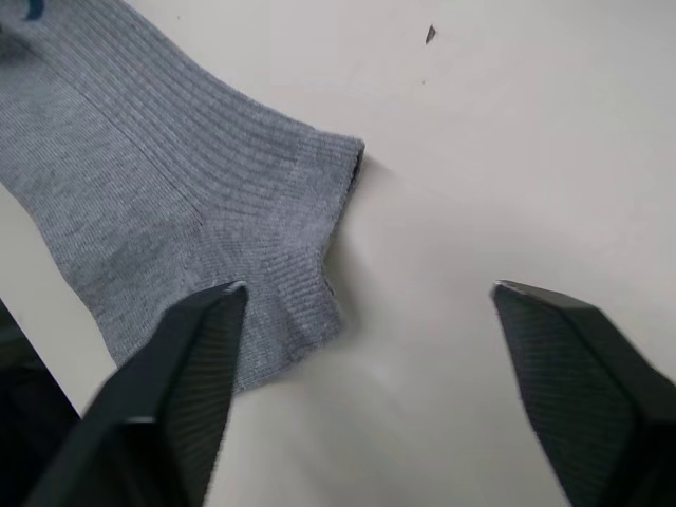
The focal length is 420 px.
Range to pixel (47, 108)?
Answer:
Depth: 16.4 cm.
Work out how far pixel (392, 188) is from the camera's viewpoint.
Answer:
Maybe 12.6 cm.
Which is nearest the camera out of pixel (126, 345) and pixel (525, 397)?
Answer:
Pixel (525, 397).
